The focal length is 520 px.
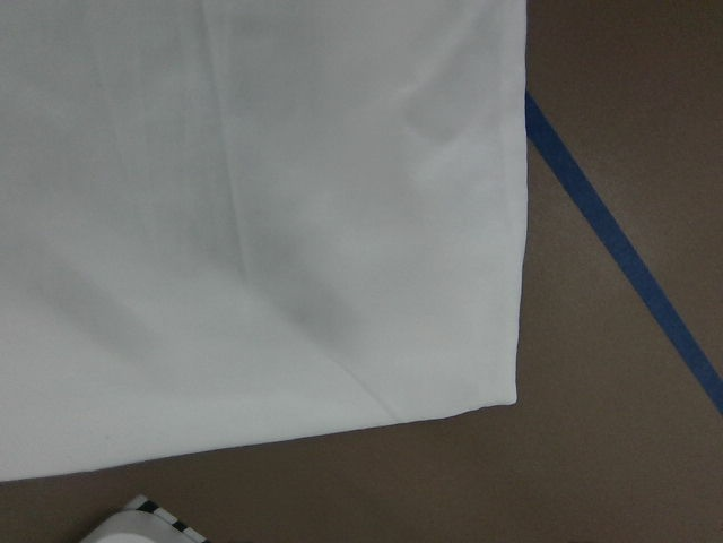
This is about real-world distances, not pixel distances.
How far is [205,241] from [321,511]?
0.154m

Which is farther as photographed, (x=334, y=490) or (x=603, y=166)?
(x=334, y=490)

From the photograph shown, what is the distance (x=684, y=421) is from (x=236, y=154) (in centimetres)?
26.3

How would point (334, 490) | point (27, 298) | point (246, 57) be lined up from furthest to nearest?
point (334, 490), point (27, 298), point (246, 57)

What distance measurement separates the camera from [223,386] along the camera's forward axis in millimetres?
237

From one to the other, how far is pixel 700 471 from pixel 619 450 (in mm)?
53

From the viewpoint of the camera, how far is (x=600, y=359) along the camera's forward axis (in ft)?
0.851

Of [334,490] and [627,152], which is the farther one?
[334,490]

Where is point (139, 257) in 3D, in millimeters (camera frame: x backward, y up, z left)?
(-218, 5, 93)

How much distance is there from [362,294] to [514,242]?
0.072 m

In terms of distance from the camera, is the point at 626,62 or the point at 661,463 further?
the point at 661,463

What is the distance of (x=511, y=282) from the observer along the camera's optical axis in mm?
239

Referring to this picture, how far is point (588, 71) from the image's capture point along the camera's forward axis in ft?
0.697

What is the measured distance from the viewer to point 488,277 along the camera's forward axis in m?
0.237

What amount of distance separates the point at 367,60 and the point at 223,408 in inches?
6.46

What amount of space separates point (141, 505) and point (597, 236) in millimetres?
253

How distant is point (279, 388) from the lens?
23.9 cm

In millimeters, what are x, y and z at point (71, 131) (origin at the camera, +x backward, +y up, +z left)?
(-201, 53, 112)

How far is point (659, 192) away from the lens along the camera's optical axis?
0.233 meters

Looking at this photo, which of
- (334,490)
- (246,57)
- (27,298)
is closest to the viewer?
(246,57)

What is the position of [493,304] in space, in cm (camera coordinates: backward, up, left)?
(-24.1, -1.6, -6.0)

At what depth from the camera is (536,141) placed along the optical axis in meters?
0.221

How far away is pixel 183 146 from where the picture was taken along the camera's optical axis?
20.7cm
